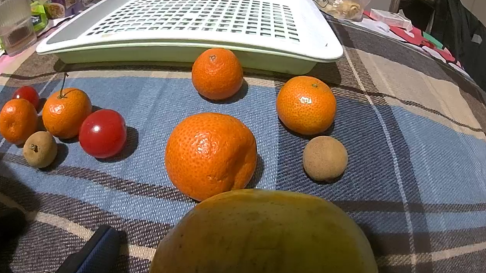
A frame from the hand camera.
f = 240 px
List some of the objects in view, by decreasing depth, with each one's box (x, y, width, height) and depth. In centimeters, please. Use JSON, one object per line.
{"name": "red cherry tomato", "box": [12, 86, 27, 23], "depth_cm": 15.8}
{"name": "red cherry tomato", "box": [78, 109, 48, 49], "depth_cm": 12.4}

